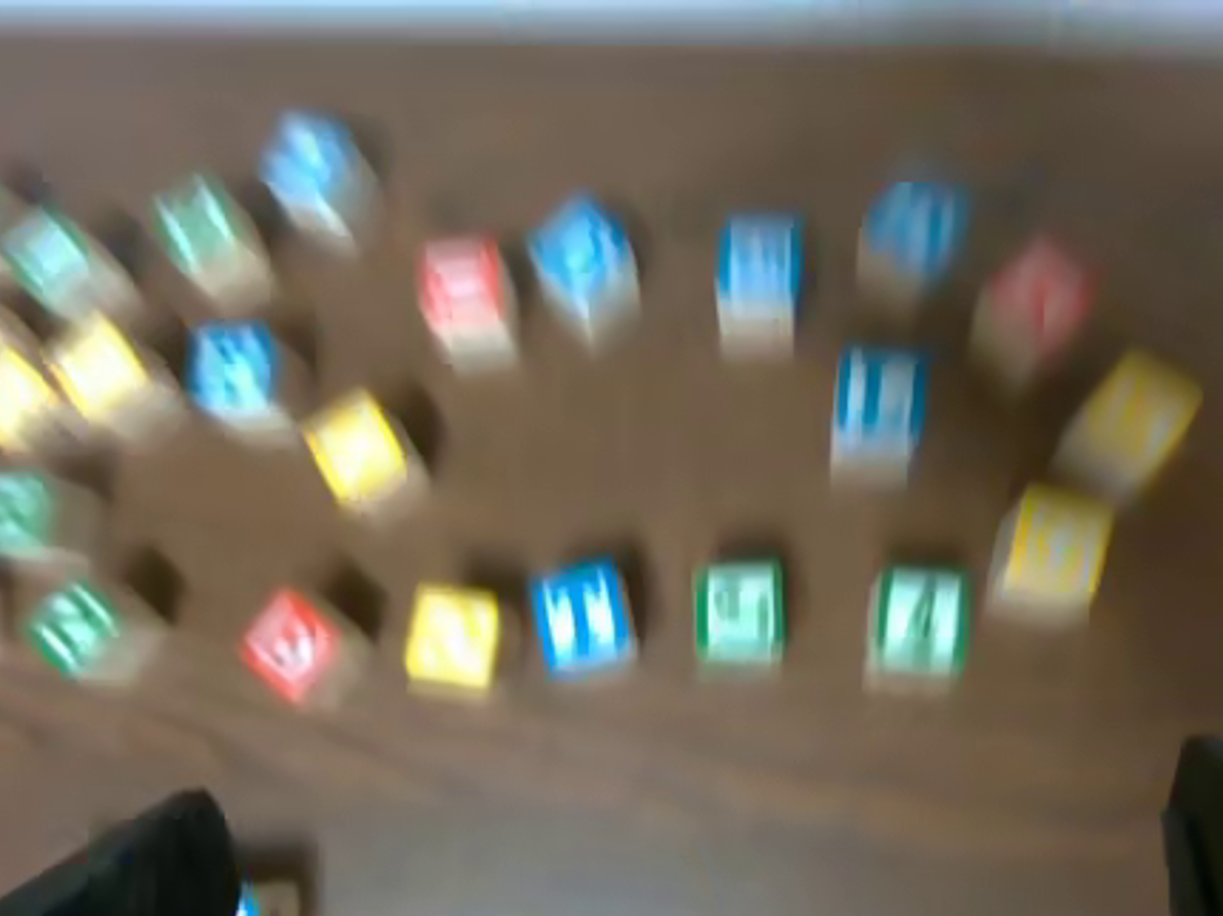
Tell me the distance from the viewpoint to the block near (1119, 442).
Approx. 12.8 inches
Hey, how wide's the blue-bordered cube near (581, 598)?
Approx. 1.3 inches
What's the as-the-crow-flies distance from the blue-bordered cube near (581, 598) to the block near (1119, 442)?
Approx. 7.8 inches
